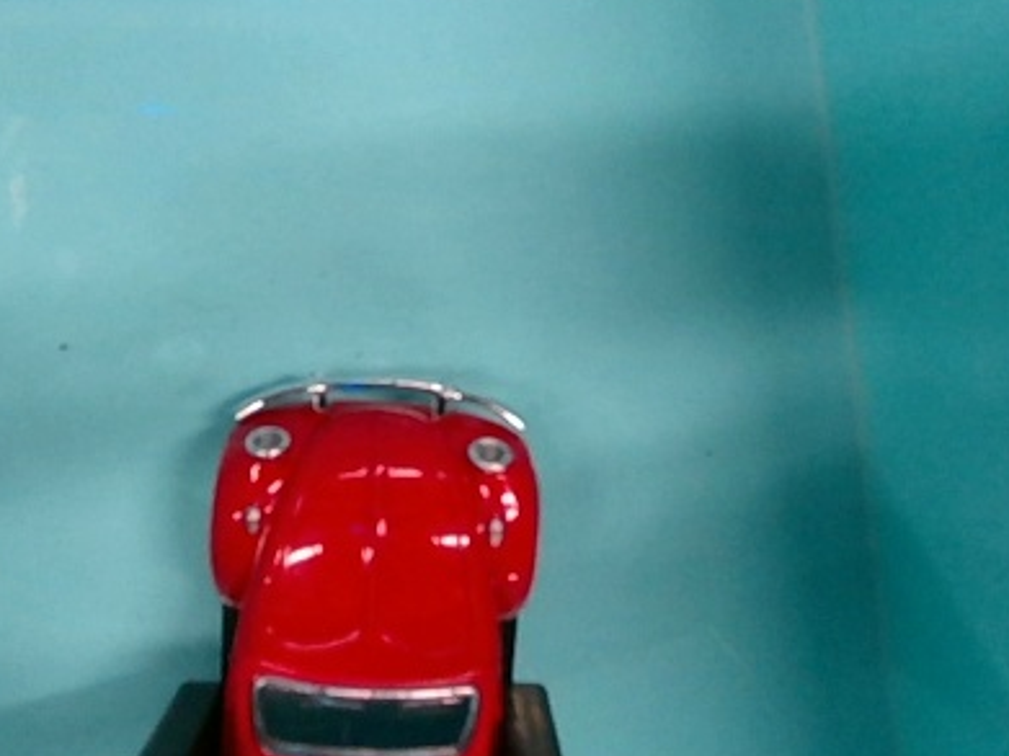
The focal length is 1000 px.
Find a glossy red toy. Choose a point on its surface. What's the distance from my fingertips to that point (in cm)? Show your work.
Where the fingertips would meet: pixel (366, 741), depth ≈ 16.4 cm
Glossy red toy: pixel (378, 504), depth ≈ 13.4 cm
Forward = object depth - fingertip depth = 13.4 - 16.4 = -3.0 cm
Right of the fingertips ≈ 0.4 cm
Down from the fingertips ≈ -4.3 cm
Distance = sqrt(forward^2 + right^2 + down^2) = sqrt((-3.0)^2 + 0.4^2 + (-4.3)^2) = 5.3 cm
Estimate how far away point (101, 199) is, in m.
0.143
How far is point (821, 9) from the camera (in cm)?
15.9
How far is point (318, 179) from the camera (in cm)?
15.0
